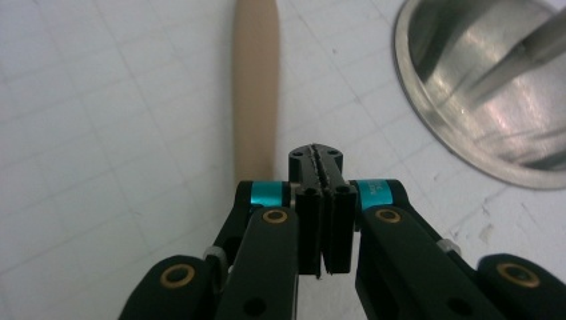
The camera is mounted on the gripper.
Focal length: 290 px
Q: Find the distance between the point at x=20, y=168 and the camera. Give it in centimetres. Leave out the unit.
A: 11.4
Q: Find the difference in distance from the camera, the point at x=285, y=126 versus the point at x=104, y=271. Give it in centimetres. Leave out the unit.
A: 3.0
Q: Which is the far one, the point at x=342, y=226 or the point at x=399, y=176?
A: point at x=399, y=176
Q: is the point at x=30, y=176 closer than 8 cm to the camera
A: no
